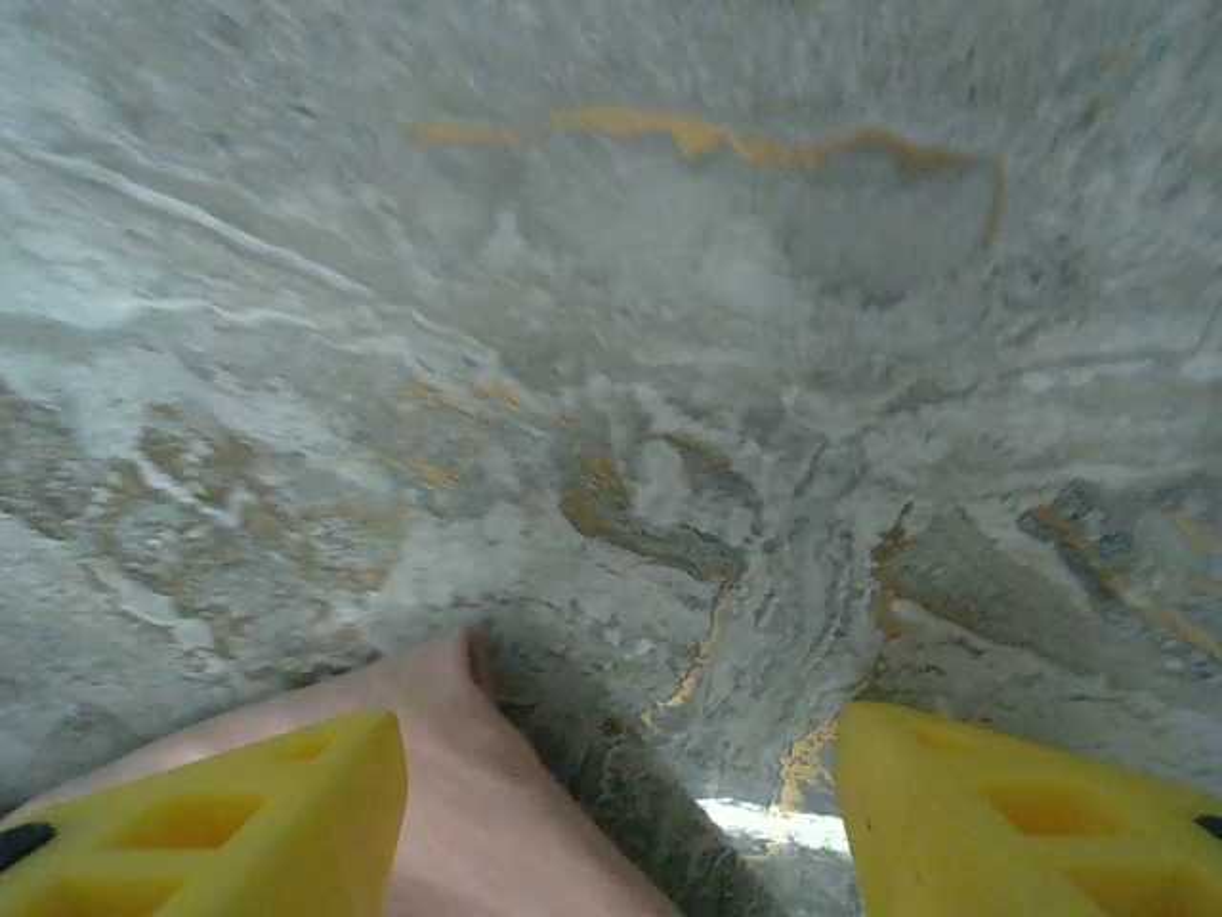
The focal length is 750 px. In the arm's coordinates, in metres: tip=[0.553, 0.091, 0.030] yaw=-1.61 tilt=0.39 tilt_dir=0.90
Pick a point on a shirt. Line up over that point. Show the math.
Shirt: pixel (449, 765)
Where the gripper would land: (644, 701)
Error right in the image ≈ -0.027 m
Error up in the image ≈ -0.010 m
Image right, in the arm's axes = (cos(yaw), sin(yaw)) = (cos(-1.61), sin(-1.61)) = (-0.039, -0.999)
Image up, in the arm's axes = (-sin(yaw), cos(yaw)) = (0.999, -0.039)
Move = error right · image right + error up · image up = -0.027 · (-0.039, -0.999) + (-0.010) · (0.999, -0.039) = (-0.009, 0.027) m
Goal = tip + move = (0.553, 0.091) + (-0.009, 0.027) = (0.544, 0.118) m
Length of the move = √((-0.009)² + 0.027²) = 0.028 m
Lined up before moving (within 0.02 m)? 0.028 ≥ 0.02, so no
